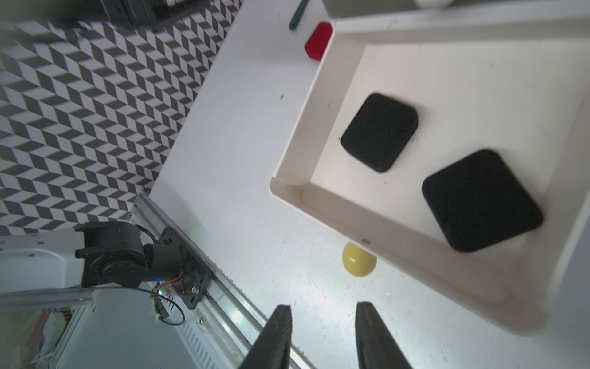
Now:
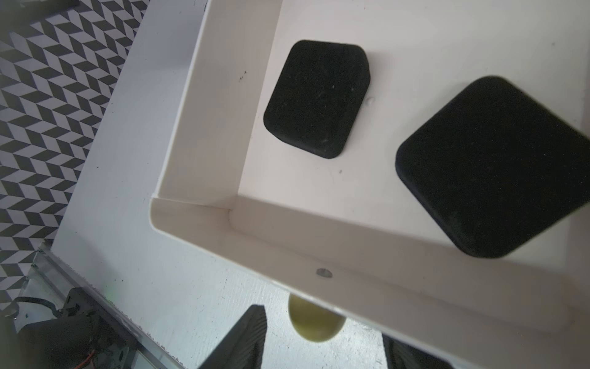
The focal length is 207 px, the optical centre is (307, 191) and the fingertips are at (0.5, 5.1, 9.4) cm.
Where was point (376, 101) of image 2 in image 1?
[418, 141]
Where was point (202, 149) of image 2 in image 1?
[299, 153]
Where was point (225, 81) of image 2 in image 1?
[318, 110]
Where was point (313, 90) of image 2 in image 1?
[378, 130]
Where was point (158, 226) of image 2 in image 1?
[276, 196]
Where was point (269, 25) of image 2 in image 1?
[350, 69]
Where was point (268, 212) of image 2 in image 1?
[332, 199]
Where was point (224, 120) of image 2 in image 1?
[313, 134]
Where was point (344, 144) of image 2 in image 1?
[391, 166]
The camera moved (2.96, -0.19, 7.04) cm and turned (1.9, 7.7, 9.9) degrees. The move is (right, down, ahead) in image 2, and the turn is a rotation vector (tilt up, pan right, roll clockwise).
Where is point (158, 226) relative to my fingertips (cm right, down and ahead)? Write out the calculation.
Match in image 1: (276, 196)
Lens distortion: small
With the camera's turn undone = (276, 196) rotated by (-1.9, -7.7, -9.9) degrees = (249, 211)
Parallax in x = 249 − 158 = 91 px
Pixels from centre = 249 − 307 = -58 px
Depth = (focal length × move right − pixels from centre × move ahead) / parallax = (207 × 2.96 − (-58) × 7.04) / 91 = (612.72 − (-408.32)) / 91 = 1021.04 / 91 = 11.2 cm
Right of the camera ≈ -8.2 cm
Down from the camera ≈ 1.7 cm
Offset = (right, down, depth) − fingertips = (-8.2, 1.7, 11.2) − (0.5, 5.1, 9.4) = (-8.7, -3.4, 1.8) cm
Between the fingers? no
